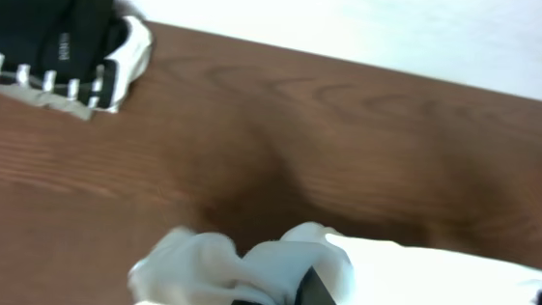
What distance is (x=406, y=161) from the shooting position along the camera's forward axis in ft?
1.899

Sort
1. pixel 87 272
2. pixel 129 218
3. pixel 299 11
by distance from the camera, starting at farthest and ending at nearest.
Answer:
1. pixel 299 11
2. pixel 129 218
3. pixel 87 272

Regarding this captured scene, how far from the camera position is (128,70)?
0.504 meters

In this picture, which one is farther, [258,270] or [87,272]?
[87,272]

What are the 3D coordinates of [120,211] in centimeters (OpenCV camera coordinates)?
(-21.2, 8.4, 44.7)

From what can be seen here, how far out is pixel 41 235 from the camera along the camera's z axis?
416 millimetres

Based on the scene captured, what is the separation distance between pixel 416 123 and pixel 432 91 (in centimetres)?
10.7

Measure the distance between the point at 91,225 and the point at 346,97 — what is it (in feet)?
1.584

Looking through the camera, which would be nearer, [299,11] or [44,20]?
[44,20]

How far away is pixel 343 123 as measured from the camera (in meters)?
0.590

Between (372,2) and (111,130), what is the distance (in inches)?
19.01

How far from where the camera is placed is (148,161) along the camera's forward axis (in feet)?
1.600

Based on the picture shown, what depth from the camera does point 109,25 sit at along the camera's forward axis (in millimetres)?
468

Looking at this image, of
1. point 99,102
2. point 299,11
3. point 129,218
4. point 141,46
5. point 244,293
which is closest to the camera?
point 244,293

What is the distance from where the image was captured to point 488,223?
0.552m

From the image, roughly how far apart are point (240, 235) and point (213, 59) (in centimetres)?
33.2

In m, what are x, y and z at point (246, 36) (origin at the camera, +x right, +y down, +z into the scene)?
(-0.047, -0.230, 0.628)

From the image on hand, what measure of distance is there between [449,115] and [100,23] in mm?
660

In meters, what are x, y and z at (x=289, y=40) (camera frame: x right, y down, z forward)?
(0.037, -0.223, 0.627)

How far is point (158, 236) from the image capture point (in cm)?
44.2

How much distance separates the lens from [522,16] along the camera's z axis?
1.768 feet

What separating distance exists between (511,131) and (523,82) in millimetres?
118

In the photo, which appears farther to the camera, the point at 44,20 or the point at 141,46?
the point at 141,46
